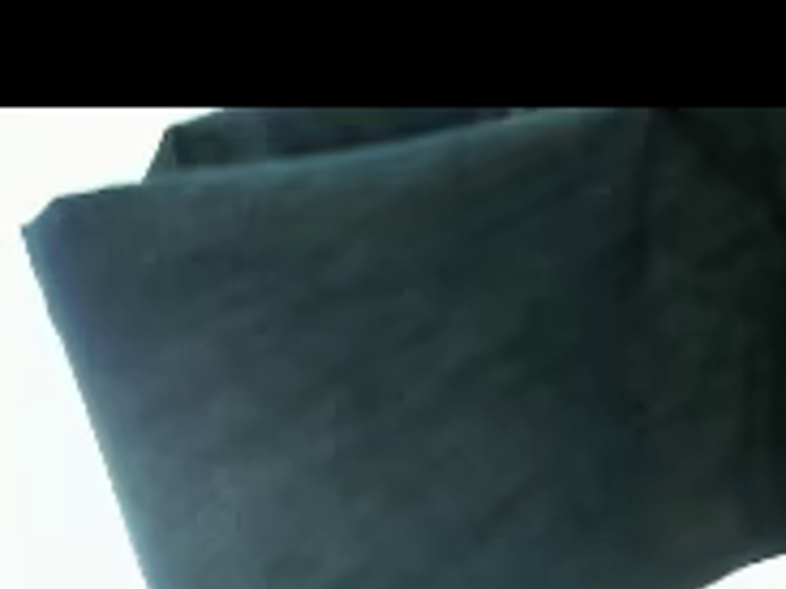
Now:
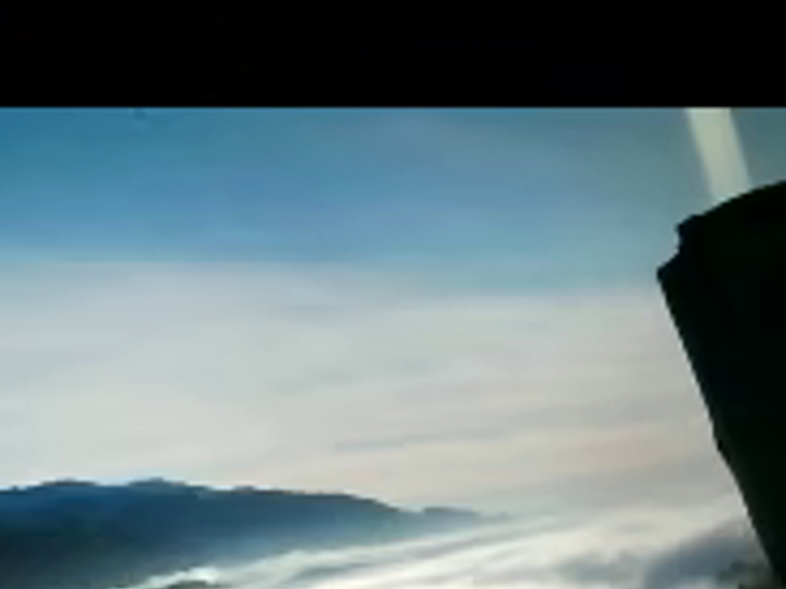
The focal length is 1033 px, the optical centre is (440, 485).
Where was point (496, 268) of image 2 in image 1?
out of view
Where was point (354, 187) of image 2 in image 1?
out of view
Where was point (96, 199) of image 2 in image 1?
out of view
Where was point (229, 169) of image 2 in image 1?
out of view
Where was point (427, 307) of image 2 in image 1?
out of view
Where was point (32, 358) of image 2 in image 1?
out of view
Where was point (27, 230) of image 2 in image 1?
out of view
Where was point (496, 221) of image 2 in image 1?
out of view
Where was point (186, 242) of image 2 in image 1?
out of view
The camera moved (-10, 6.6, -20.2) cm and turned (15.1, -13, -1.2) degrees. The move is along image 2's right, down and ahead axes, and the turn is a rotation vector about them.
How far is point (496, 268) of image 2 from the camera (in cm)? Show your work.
In image 1: out of view, so can't triangulate
Depth by eye ≈ 55.1 cm
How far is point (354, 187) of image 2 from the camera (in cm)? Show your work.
In image 1: out of view, so can't triangulate
Depth by eye ≈ 53.6 cm
